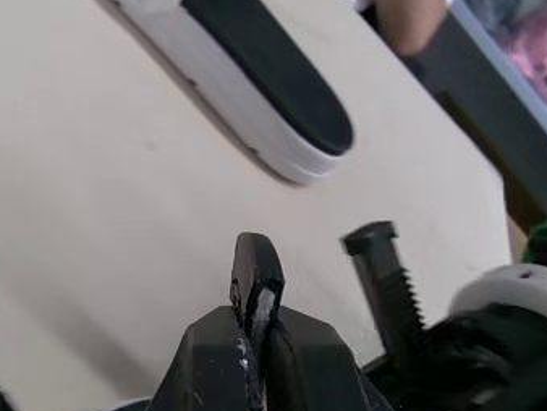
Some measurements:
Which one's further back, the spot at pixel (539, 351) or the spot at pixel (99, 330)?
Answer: The spot at pixel (99, 330) is more distant.
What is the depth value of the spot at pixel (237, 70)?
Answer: I'd estimate 309 mm.
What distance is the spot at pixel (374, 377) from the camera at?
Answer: Approximately 188 mm.
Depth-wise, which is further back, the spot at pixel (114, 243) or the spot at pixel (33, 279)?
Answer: The spot at pixel (114, 243), by depth.
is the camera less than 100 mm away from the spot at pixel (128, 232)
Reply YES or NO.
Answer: NO
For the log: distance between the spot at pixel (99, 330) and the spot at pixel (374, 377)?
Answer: About 86 mm, straight-line.
